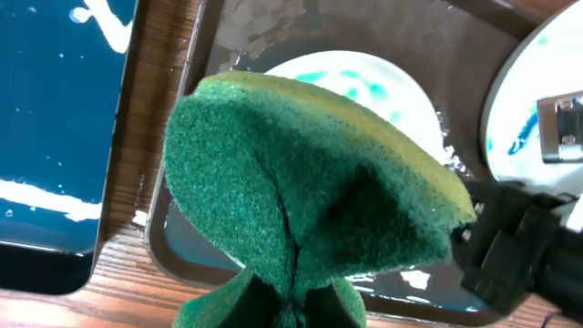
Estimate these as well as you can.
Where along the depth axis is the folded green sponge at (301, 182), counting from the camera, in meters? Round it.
0.07 meters
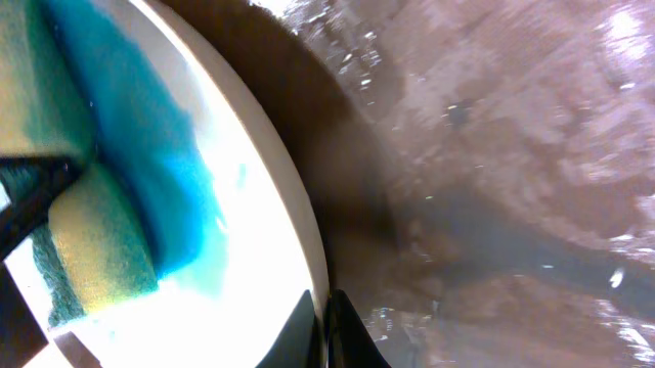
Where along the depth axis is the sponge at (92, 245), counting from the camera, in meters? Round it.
0.11 meters
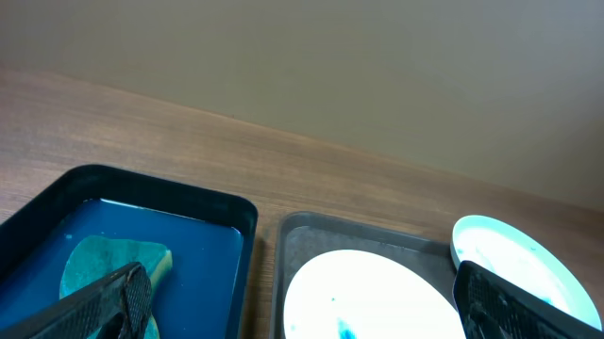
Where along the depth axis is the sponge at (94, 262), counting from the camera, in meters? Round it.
0.23 meters
